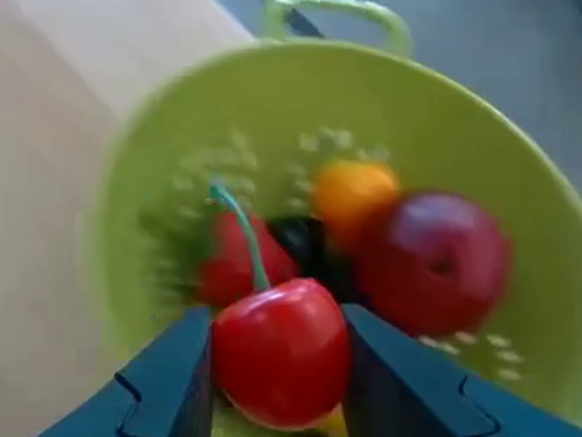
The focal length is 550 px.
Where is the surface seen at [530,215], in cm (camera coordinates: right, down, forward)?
(7.8, 0.0, 19.1)

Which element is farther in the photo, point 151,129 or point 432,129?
point 432,129

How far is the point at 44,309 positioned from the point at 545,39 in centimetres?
241.2

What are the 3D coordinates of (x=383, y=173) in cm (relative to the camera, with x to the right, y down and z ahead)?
(3.1, -1.5, 19.7)

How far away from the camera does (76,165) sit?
21.8 centimetres

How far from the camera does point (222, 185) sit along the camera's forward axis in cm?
18.4

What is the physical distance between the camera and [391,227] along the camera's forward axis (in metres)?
0.17

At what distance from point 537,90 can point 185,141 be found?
2.13 m

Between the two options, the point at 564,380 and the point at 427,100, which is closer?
the point at 564,380

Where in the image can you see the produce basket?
(508, 295)

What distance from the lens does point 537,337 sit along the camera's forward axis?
0.594ft

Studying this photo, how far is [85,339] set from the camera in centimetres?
18.3

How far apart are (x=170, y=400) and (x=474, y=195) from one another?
0.16 m

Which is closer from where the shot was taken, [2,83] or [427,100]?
[427,100]

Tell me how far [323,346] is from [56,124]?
0.587ft

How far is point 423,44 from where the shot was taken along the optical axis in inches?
78.95

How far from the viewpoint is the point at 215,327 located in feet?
0.32

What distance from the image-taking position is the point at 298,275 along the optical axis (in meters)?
0.19
